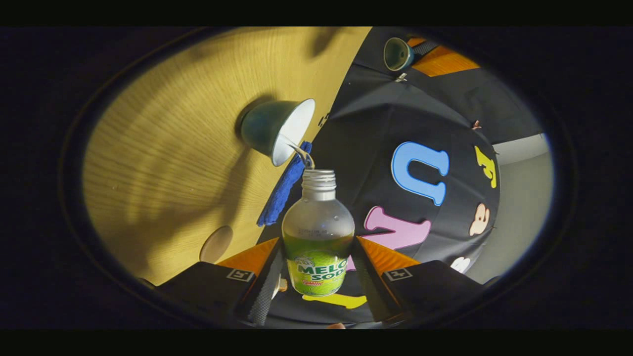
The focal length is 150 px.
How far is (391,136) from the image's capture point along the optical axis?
23.77 inches

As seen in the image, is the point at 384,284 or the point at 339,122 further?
the point at 339,122

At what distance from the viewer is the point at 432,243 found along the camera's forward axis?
44.2 cm

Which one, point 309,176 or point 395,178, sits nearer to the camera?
point 309,176

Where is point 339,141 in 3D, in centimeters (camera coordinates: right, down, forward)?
(9.9, -23.6, 60.4)

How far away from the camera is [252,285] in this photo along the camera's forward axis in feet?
0.200

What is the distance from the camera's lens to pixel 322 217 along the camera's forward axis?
0.112 metres

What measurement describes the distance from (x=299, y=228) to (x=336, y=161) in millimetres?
501

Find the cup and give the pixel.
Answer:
(277, 131)

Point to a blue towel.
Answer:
(282, 190)

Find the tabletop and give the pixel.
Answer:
(188, 113)

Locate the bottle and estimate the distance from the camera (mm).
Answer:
(317, 232), 108 mm

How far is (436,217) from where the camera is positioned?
458mm

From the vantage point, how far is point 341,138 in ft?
1.998

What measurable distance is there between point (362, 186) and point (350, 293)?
484 mm

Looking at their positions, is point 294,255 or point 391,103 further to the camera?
point 391,103

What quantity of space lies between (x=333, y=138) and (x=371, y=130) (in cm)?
20.5

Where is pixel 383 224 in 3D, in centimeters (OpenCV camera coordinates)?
(24.0, 14.2, 48.8)

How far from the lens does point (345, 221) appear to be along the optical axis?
0.386ft

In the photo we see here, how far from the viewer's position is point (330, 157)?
585mm

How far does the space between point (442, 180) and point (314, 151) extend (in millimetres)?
591

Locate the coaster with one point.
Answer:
(216,244)
